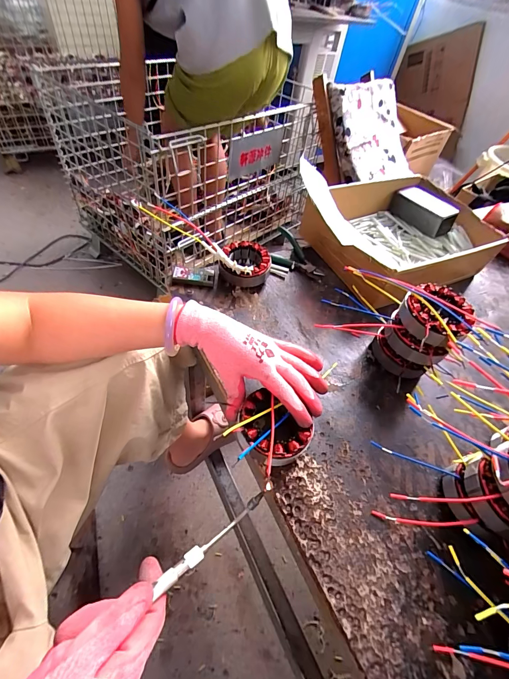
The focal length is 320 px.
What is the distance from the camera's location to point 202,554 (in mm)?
292

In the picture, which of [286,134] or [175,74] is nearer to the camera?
[175,74]

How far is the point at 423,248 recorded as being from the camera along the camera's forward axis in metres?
0.655

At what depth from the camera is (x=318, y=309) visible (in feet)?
1.761

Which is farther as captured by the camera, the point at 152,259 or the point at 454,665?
the point at 152,259

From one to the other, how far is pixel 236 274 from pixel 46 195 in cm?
160.3

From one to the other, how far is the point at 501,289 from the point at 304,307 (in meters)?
0.427

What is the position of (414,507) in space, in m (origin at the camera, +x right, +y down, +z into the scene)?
(0.181, 0.190, 0.365)

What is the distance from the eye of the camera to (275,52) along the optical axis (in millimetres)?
766

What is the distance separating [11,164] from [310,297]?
2.004 meters

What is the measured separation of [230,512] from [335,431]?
1.398ft

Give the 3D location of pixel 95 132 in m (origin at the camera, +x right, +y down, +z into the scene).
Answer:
(-0.502, -0.656, 1.021)

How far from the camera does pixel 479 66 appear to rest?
155.1 cm

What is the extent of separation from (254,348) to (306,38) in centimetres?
171.4

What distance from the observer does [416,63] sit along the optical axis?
5.697 ft

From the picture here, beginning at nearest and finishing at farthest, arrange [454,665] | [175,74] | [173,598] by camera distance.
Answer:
1. [454,665]
2. [173,598]
3. [175,74]

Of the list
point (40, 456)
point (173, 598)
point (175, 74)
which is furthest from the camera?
point (175, 74)

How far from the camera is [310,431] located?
14.31 inches

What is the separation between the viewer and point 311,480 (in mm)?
367

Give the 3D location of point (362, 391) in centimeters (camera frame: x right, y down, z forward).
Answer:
(15.4, 7.3, 45.7)

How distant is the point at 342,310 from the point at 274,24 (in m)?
0.764

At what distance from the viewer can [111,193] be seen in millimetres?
1163
